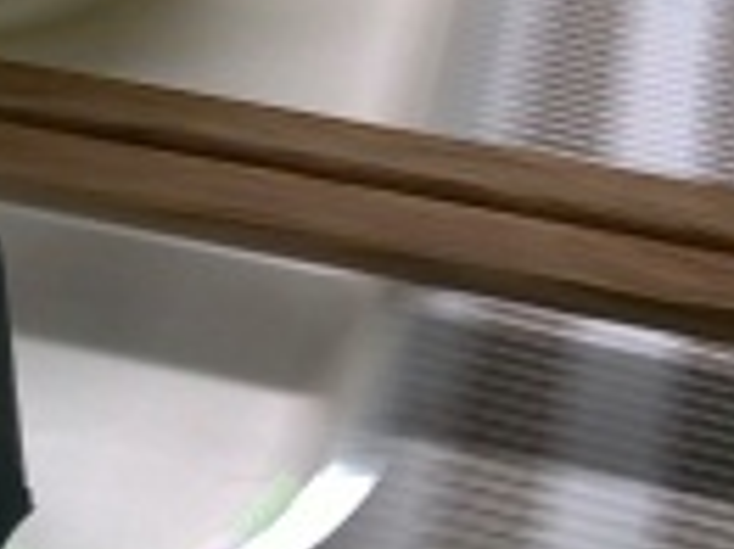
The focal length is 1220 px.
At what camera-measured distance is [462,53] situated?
14.9 centimetres

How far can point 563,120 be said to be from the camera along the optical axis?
150 millimetres

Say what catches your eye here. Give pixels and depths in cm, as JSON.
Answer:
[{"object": "chopsticks", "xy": [126, 159], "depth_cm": 11.6}]

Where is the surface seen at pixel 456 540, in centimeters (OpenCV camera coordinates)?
(0.9, 2.7, 12.2)

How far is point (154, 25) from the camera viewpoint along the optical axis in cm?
15.1

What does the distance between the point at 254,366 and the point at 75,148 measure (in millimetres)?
30

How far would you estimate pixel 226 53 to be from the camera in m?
0.150

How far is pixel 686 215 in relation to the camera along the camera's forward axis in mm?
116

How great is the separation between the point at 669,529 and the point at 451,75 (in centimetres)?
5.8

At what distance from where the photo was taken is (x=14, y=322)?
0.130 meters

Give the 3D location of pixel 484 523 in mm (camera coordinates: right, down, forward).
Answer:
(12, 25, 123)

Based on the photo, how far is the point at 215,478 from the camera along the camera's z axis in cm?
12.3

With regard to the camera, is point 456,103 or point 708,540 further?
point 456,103

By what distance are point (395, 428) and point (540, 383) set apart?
0.017 m

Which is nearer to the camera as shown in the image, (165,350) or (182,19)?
(165,350)

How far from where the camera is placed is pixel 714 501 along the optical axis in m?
0.126

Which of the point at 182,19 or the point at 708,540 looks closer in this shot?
the point at 708,540
